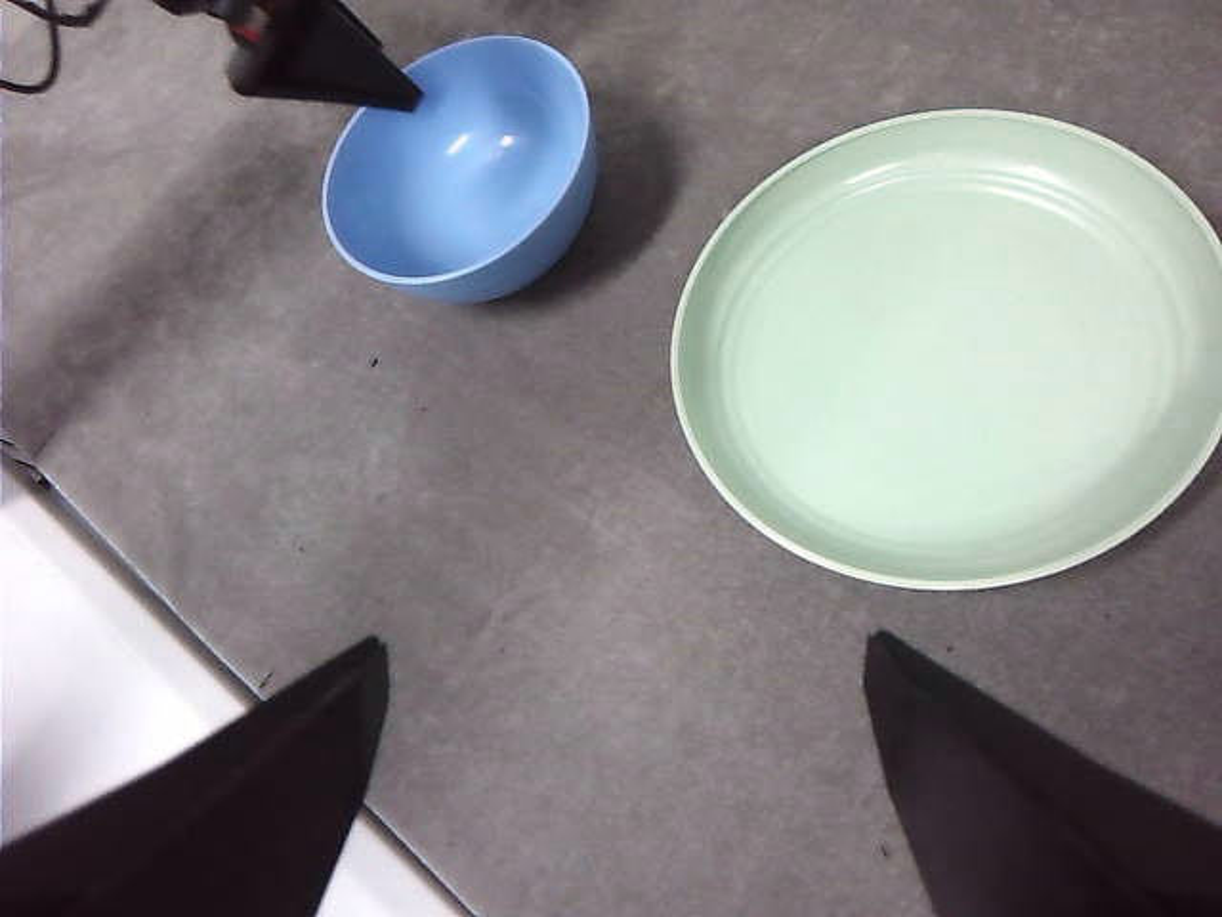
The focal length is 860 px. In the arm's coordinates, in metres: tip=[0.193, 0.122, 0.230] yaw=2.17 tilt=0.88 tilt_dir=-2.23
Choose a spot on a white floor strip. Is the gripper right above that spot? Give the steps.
White floor strip: at (117, 726)
Spot straight below the gripper: (829, 794)
Error right in the image ≈ -0.315 m
Error up in the image ≈ 0.033 m
Image right, in the arm's axes = (cos(yaw), sin(yaw)) = (cos(2.17), sin(2.17)) = (-0.564, 0.826)
Image up, in the arm's axes = (-sin(yaw), cos(yaw)) = (-0.826, -0.564)
Move = error right · image right + error up · image up = -0.315 · (-0.564, 0.826) + 0.033 · (-0.826, -0.564) = (0.150, -0.279) m
Goal = tip + move = (0.193, 0.122) + (0.150, -0.279) = (0.343, -0.157) m
Distance to move = √(0.150² + (-0.279)²) = 0.317 m
Lined up (within 0.02 m)? 0.317 ≥ 0.02, so no
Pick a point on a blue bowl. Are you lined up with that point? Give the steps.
Blue bowl: at (459, 161)
Spot straight below the gripper: (829, 794)
Error right in the image ≈ -0.156 m
Error up in the image ≈ 0.307 m
Image right, in the arm's axes = (cos(yaw), sin(yaw)) = (cos(2.17), sin(2.17)) = (-0.564, 0.826)
Image up, in the arm's axes = (-sin(yaw), cos(yaw)) = (-0.826, -0.564)
Move = error right · image right + error up · image up = -0.156 · (-0.564, 0.826) + 0.307 · (-0.826, -0.564) = (-0.166, -0.302) m
Goal = tip + move = (0.193, 0.122) + (-0.166, -0.302) = (0.027, -0.180) m
Distance to move = √((-0.166)² + (-0.302)²) = 0.345 m
Lined up (within 0.02 m)? 0.345 ≥ 0.02, so no
